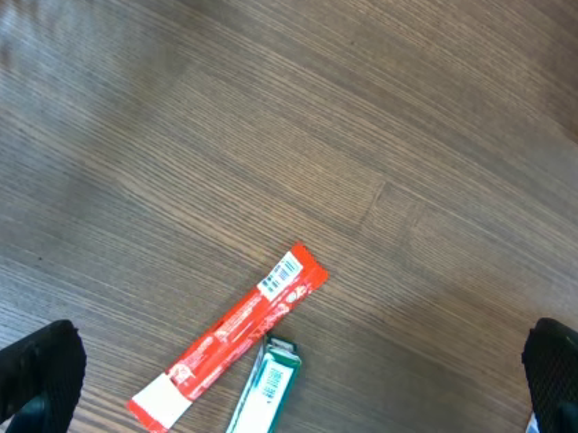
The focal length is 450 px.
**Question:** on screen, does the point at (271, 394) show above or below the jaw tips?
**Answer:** Below.

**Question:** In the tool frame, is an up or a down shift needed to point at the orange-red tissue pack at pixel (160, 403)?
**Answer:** Down.

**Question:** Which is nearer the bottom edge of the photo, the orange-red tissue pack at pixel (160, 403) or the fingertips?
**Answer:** The orange-red tissue pack at pixel (160, 403).

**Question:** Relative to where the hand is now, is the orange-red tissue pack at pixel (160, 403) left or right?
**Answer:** Left.

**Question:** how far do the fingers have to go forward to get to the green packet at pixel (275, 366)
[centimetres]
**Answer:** Approximately 13.2 cm.

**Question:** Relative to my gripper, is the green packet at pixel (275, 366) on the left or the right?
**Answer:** Left.

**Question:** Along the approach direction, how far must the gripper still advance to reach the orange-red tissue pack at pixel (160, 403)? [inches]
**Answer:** Approximately 5.2 in.

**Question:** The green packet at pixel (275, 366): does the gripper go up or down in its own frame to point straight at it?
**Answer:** Down.

